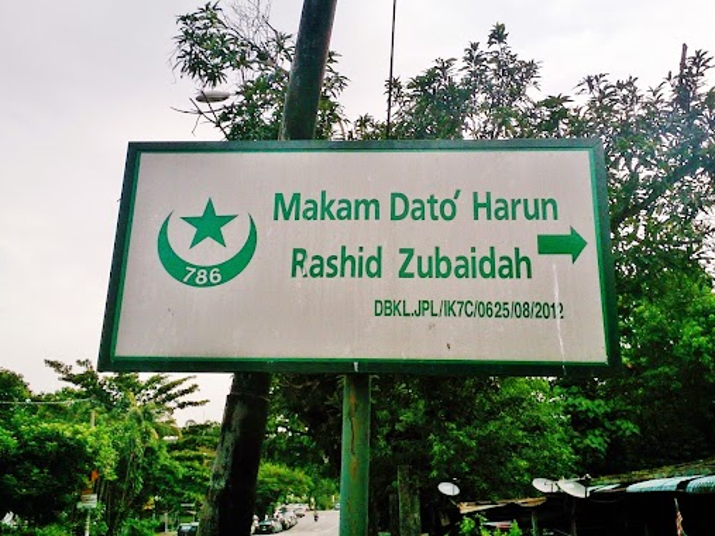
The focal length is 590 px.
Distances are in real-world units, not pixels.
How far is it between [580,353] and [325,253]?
0.97 m

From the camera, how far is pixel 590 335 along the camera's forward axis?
209 centimetres

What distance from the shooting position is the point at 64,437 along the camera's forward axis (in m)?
18.3

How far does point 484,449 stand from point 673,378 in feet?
22.7

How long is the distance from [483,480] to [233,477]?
14.4 m

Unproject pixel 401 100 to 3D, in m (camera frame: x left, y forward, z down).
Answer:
(-0.65, 8.83, -2.51)

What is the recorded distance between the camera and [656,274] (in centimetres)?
759

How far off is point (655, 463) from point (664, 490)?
1156cm

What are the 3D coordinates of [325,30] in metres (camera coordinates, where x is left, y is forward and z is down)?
(0.17, 3.07, -1.25)

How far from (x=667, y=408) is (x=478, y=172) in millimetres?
18874

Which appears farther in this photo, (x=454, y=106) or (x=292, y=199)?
(x=454, y=106)

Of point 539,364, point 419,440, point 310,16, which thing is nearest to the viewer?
point 539,364

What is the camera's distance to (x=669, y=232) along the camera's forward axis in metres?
7.51

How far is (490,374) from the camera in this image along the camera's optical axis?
6.62ft

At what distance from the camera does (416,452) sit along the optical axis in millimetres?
13751

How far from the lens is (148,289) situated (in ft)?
7.27

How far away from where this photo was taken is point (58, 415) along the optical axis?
27203 millimetres

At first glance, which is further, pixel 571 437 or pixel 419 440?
pixel 571 437

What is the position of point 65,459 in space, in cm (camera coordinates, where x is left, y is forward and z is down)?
(929, 1851, 608)

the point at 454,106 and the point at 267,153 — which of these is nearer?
the point at 267,153

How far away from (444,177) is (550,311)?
64cm

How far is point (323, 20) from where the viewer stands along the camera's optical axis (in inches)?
120

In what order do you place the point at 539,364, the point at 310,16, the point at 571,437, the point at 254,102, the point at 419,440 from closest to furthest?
the point at 539,364 < the point at 310,16 < the point at 254,102 < the point at 419,440 < the point at 571,437
